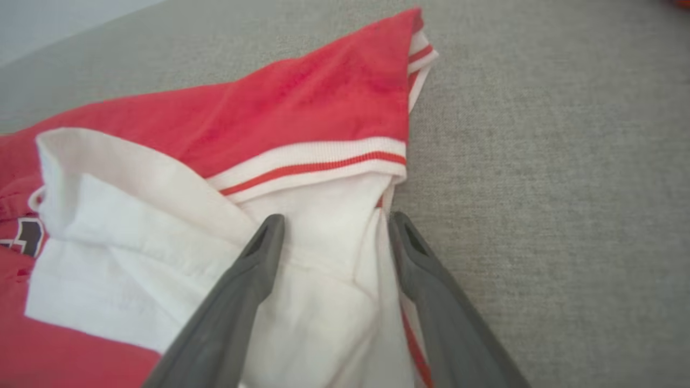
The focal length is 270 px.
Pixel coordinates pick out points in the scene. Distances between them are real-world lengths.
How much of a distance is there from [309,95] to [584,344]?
13.8cm

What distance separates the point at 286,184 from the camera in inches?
4.44

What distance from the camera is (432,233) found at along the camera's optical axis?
0.334 ft

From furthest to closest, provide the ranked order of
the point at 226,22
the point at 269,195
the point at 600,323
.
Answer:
the point at 226,22
the point at 269,195
the point at 600,323

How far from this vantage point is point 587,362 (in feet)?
0.26

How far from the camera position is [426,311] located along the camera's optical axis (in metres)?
0.07

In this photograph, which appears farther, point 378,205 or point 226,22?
point 226,22

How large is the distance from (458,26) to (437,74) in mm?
39

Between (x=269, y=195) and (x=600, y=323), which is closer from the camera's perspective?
(x=600, y=323)

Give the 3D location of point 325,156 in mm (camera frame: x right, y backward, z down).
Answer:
(-9, -110, -25)

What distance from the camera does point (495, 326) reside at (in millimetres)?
88

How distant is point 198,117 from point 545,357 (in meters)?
0.19

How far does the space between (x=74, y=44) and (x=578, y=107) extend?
19.12 inches

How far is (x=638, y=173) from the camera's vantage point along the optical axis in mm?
93

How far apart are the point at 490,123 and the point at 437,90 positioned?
0.098 ft

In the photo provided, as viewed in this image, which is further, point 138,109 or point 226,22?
point 226,22

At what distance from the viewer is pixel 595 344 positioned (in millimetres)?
80

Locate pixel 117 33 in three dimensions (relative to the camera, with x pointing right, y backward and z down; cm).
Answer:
(-24.2, -26.5, -19.2)

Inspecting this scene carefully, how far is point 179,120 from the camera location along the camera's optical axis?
0.489 ft

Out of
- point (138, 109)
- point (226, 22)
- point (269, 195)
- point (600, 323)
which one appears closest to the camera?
point (600, 323)

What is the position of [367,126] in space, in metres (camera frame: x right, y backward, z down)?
(0.009, -0.110, -0.037)

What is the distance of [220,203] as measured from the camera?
117 millimetres
